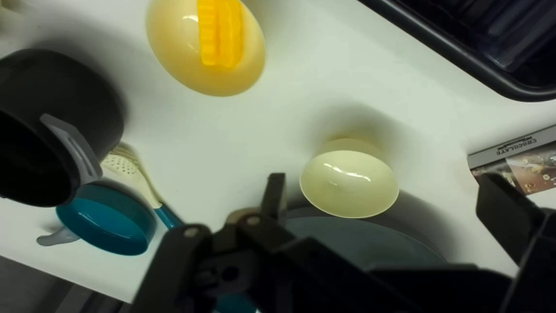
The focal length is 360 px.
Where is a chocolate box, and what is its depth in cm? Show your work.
Pixel: (543, 157)
Edges: (519, 136), (537, 192)
Apparent size = sqrt((537 - 519)**2 + (192 - 136)**2) = 59 px
Real size ~ 4.3 cm
Distance from the camera = focal length * real size / apparent size = 360 * 4.3 / 59 = 26.2 cm
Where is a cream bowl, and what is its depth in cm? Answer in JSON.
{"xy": [169, 46], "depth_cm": 25.2}
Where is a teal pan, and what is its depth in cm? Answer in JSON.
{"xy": [109, 218], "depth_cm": 46.7}
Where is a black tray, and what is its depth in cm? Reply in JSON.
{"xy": [426, 34], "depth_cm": 20.9}
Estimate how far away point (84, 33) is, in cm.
28.4
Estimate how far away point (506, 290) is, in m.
0.081
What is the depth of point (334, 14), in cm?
24.1
